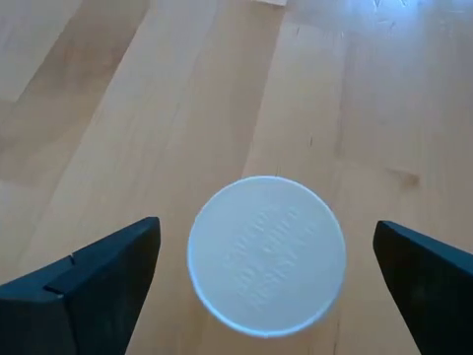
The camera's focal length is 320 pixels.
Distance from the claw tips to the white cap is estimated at 1.9 cm.
